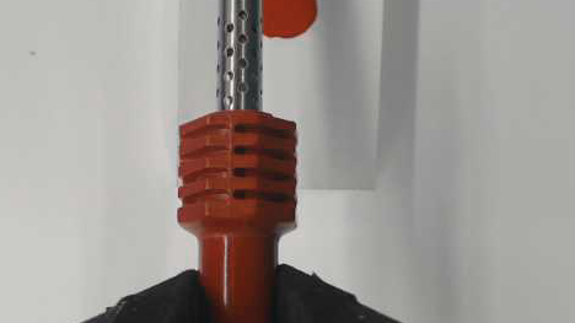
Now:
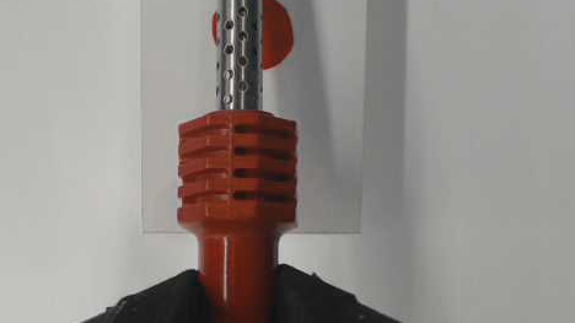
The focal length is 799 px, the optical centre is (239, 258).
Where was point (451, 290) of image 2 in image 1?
[458, 251]
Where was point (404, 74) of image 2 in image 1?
[418, 48]
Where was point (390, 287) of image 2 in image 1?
[400, 248]
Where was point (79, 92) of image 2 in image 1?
[115, 58]
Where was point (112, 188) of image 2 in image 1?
[143, 148]
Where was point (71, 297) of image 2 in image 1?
[103, 250]
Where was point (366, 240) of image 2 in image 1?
[379, 202]
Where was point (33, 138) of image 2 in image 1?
[71, 100]
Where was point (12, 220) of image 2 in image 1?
[50, 176]
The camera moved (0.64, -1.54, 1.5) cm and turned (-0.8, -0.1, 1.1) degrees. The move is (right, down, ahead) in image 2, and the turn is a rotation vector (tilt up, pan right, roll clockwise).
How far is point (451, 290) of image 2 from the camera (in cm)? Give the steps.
In image 1: (458, 251)
Lens distortion: small
Corrected for the turn = (458, 251) rotated by (0.8, 0.1, -1.1) degrees = (459, 236)
Shift in y = 236 − 290 = -54 px
Pixels from centre = 236 − 258 = -22 px
Depth = (focal length × move down − pixels from centre × move ahead) ÷ shift = (799 × (-1.54) − (-22) × 1.5) ÷ (-54) = (-1230.46 − (-33)) ÷ (-54) = -1197.46 ÷ (-54) = 22.2 cm
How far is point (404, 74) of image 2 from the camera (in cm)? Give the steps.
In image 1: (418, 48)
Lens distortion: small
Corrected for the turn = (418, 48) rotated by (0.8, 0.1, -1.1) degrees = (416, 33)
Shift in y = 33 − 74 = -41 px
Pixels from centre = 33 − 258 = -225 px
Depth = (focal length × move down − pixels from centre × move ahead) ÷ shift = (799 × (-1.54) − (-225) × 1.5) ÷ (-41) = (-1230.46 − (-337.5)) ÷ (-41) = -892.96 ÷ (-41) = 21.8 cm
